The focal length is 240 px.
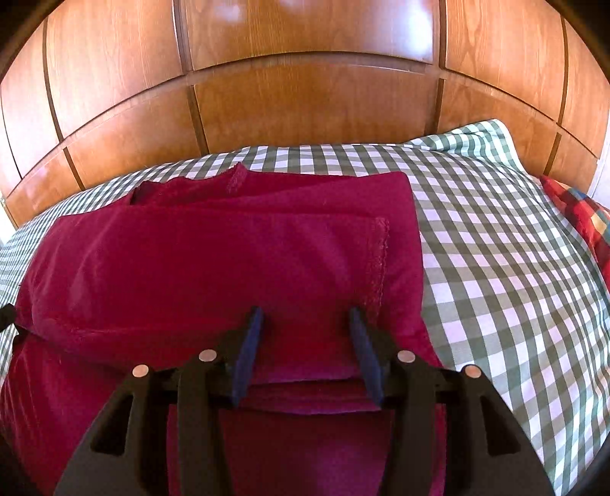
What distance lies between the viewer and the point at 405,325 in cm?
11.3

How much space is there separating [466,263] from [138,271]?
9.62 inches

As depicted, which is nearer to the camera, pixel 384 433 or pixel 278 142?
pixel 384 433

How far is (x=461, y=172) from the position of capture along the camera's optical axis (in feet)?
0.833

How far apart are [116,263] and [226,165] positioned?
18.8 cm

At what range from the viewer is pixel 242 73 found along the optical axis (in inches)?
10.51

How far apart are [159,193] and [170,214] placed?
0.102 m

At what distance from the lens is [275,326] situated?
4.41 inches

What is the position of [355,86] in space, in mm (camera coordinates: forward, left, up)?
(284, -78, 254)

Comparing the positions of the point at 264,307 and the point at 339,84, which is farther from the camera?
the point at 339,84

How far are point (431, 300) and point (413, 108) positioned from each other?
32.6 centimetres

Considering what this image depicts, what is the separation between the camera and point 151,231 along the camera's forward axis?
0.143 metres

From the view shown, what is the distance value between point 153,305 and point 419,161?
330mm

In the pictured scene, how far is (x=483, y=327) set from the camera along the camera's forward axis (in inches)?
4.77

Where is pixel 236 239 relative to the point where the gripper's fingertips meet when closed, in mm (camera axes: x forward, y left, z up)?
(9, 41, 46)

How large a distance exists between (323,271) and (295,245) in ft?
0.072

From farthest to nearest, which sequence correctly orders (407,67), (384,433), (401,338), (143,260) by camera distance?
(407,67), (143,260), (401,338), (384,433)

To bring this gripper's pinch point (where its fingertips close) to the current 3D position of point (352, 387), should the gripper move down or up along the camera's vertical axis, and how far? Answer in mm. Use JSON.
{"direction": "down", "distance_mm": 24}

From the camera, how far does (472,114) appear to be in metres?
0.284

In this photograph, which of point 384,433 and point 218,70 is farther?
point 218,70

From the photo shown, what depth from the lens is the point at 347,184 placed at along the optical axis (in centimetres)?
17.4

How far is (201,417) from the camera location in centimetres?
4.5

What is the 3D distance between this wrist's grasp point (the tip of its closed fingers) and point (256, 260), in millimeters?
44

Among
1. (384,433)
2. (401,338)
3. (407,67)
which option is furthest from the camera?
(407,67)

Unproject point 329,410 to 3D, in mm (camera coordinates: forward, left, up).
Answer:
(90, -12, -70)

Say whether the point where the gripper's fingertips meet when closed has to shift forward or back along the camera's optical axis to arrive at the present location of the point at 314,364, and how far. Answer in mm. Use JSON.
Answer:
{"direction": "back", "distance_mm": 32}

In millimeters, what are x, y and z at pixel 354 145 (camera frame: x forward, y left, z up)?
(298, -71, 152)
